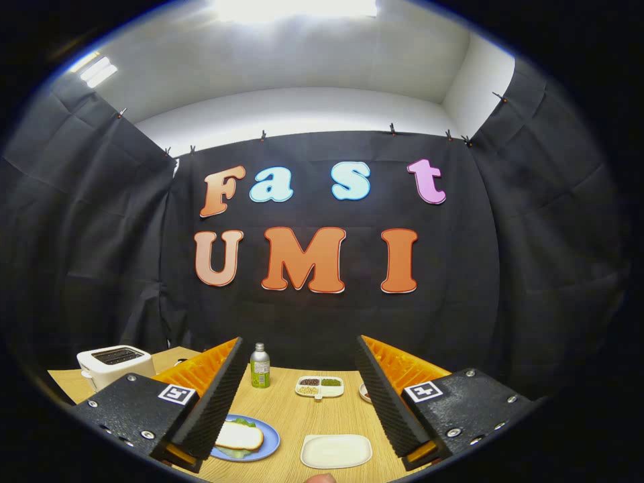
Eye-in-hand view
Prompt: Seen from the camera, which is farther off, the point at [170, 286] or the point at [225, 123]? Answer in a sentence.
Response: In terms of distance to the camera, between the point at [170, 286] and the point at [225, 123] the larger belongs to the point at [225, 123].

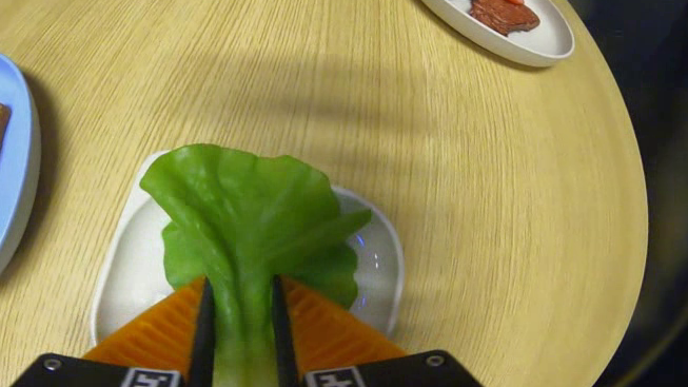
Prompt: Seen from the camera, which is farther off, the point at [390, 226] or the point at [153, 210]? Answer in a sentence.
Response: In terms of distance to the camera, between the point at [390, 226] and the point at [153, 210] the larger belongs to the point at [390, 226].

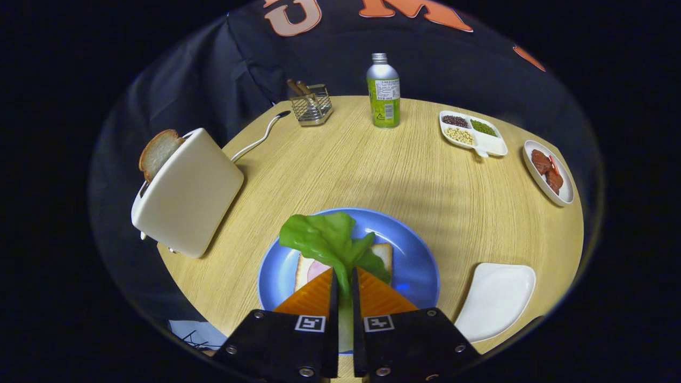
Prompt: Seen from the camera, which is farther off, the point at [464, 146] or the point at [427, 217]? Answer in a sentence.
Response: In terms of distance to the camera, between the point at [464, 146] and the point at [427, 217] the larger belongs to the point at [464, 146].

